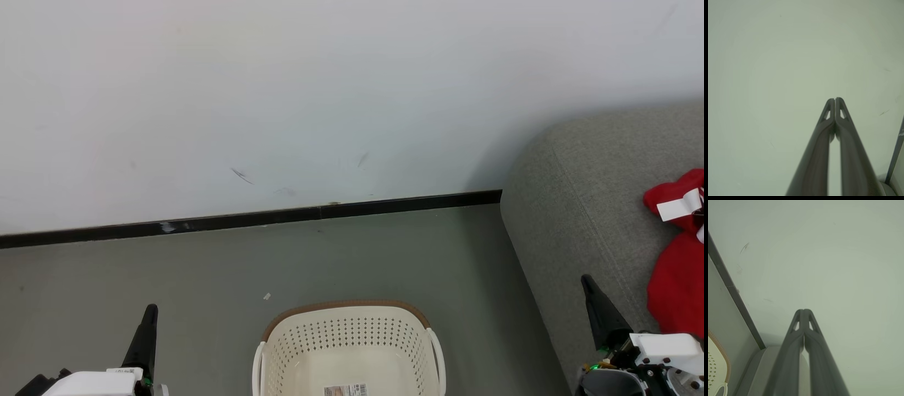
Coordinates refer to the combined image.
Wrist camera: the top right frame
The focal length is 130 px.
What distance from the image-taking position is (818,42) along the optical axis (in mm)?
486

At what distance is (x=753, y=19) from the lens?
44.8cm

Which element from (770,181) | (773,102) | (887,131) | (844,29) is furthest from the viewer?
(770,181)

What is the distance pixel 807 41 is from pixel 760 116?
406 millimetres

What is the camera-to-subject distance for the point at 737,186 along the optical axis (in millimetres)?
1020

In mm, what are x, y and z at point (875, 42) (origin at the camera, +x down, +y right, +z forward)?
(-212, 264, 471)

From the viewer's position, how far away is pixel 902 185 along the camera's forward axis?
32.51 inches

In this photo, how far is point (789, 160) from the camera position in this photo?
865mm

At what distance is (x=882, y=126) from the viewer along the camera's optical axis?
72.1 cm

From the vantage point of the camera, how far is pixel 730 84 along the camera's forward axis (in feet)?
1.889

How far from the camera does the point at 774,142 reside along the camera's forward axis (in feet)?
2.527

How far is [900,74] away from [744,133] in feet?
2.628

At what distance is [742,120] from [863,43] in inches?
24.82

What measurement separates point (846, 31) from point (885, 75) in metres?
0.264

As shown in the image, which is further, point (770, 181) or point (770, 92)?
point (770, 181)

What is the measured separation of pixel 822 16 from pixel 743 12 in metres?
0.249

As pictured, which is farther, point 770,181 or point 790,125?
point 770,181

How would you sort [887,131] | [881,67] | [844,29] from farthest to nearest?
[887,131] → [881,67] → [844,29]

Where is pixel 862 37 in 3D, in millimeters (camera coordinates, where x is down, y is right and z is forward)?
(-225, 209, 464)

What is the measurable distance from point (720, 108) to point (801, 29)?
47.7 centimetres

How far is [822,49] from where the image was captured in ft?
1.637

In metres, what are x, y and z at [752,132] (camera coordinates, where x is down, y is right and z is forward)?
(0.175, -0.265, 0.726)

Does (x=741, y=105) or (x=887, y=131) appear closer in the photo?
(x=741, y=105)
